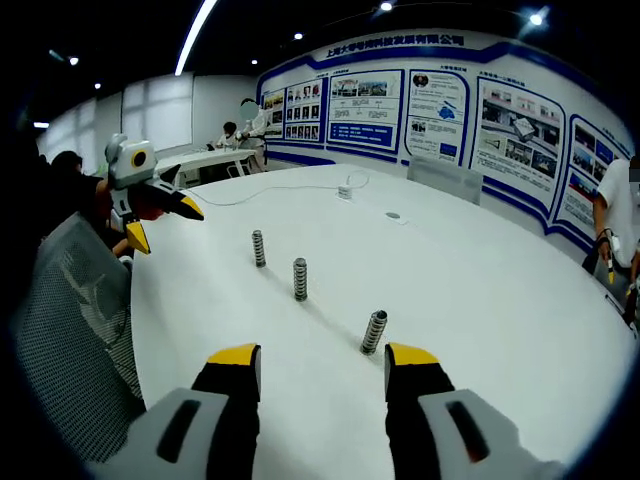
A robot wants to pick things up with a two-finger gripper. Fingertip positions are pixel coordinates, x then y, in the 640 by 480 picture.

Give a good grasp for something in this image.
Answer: [[278, 274], [324, 289]]

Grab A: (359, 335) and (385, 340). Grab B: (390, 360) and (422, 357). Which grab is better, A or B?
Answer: A

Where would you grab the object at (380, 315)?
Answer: [[355, 329], [390, 341]]

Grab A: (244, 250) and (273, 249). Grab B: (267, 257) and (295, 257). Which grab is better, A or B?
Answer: A

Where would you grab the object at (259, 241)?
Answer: [[244, 244], [275, 255]]

